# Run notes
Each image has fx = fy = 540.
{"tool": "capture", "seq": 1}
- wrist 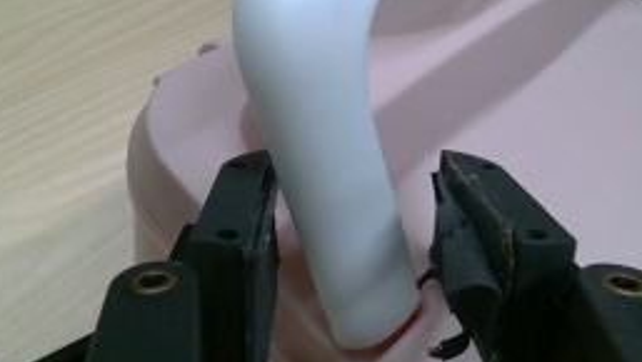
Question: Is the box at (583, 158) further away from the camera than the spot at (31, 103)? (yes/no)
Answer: No

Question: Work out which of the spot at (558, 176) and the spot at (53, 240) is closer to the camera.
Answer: The spot at (558, 176)

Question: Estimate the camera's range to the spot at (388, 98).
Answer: 144 mm

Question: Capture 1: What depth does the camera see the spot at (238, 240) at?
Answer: 73 mm

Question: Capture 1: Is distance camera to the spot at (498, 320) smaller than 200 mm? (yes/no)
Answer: Yes

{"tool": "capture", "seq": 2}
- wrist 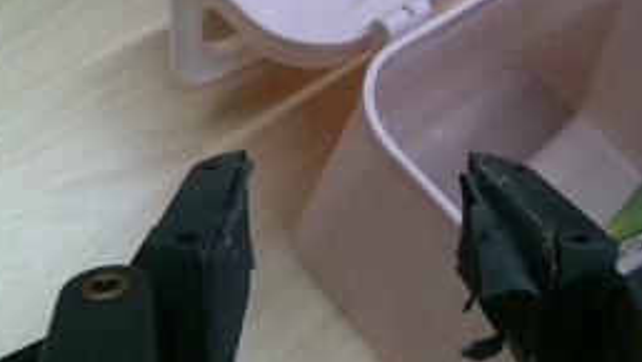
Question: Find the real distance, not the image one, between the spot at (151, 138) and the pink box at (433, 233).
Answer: 167 mm

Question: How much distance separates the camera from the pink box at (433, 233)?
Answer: 157 mm

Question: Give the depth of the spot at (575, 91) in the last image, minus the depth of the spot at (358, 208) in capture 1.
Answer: 252 mm

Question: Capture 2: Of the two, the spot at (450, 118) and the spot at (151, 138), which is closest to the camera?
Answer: The spot at (151, 138)

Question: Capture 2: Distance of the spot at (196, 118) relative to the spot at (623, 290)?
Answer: 239 mm

